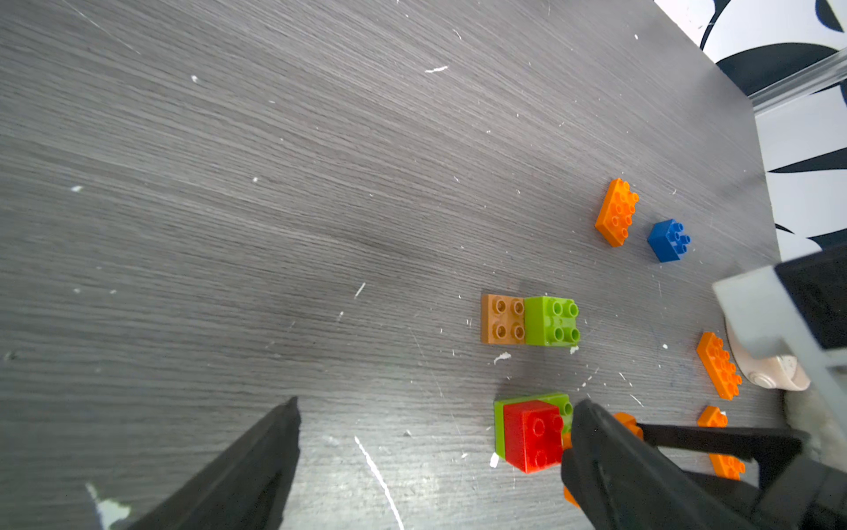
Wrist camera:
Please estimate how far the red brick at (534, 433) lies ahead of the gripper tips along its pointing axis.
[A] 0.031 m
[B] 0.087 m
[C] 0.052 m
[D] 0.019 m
[C]
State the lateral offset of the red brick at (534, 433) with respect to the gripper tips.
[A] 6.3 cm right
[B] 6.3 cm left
[A]
